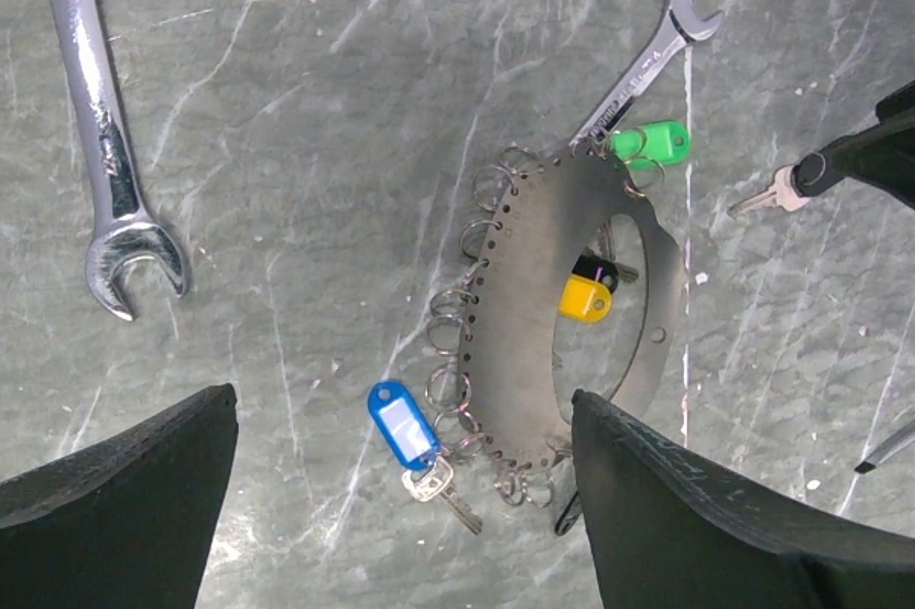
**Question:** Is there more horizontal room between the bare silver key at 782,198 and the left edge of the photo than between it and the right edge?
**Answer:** Yes.

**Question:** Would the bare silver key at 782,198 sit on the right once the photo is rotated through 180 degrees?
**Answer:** No.

